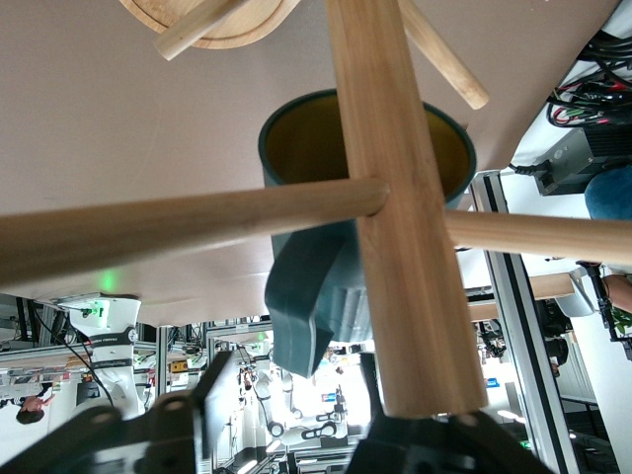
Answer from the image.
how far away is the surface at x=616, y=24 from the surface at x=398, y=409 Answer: 45.5 cm
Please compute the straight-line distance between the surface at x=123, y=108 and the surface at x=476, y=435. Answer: 43.1 cm
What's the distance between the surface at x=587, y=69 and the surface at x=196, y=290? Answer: 111.5 cm
